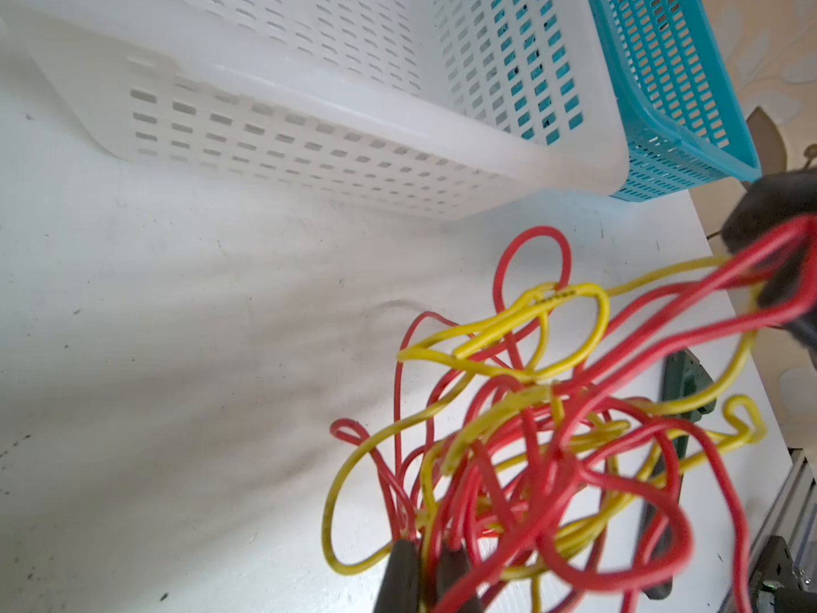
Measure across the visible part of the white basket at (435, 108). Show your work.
Real size ≈ 23.5 cm
Opposite edges: (73, 108), (617, 108)
Apparent size = 617 − 73 = 544 px
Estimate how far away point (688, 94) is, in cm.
41.3
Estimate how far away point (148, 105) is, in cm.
12.4
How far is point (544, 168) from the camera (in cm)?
15.7
